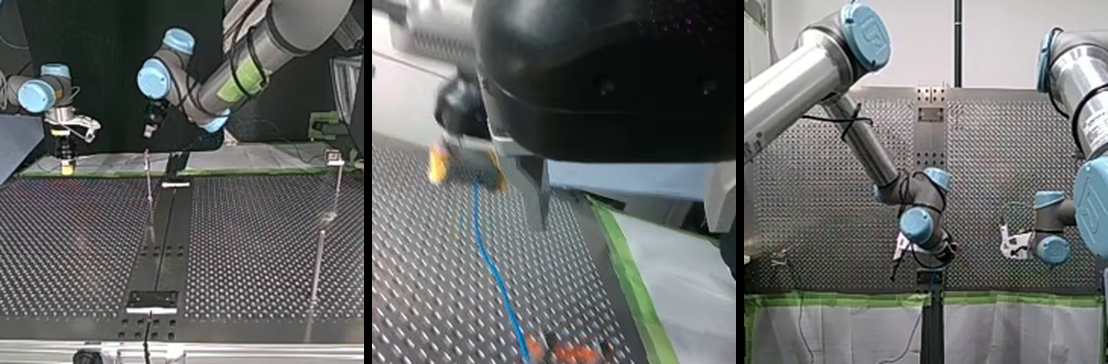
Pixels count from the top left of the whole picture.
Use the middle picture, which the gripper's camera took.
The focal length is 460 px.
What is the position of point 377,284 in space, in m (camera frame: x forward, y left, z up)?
(0.447, 0.165, -0.096)

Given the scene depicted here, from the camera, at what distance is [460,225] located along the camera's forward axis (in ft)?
1.990

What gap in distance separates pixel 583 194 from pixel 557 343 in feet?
1.493

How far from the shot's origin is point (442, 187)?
27.05 inches

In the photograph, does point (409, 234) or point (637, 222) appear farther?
point (637, 222)

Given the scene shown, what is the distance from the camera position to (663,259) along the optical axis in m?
0.757

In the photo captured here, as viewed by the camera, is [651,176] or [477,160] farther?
[651,176]

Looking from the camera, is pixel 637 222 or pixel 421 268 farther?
pixel 637 222

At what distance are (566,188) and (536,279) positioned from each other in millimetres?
347

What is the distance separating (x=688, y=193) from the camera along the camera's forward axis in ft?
2.953

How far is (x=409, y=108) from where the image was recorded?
4.011 feet

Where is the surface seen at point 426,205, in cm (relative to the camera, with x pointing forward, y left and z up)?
(62.1, 16.7, -3.1)

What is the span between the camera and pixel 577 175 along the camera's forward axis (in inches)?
33.79

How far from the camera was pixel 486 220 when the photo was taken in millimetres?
644

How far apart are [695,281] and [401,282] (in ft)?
1.552

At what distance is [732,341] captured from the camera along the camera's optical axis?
23.59 inches

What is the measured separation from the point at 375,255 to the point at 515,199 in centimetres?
28.9
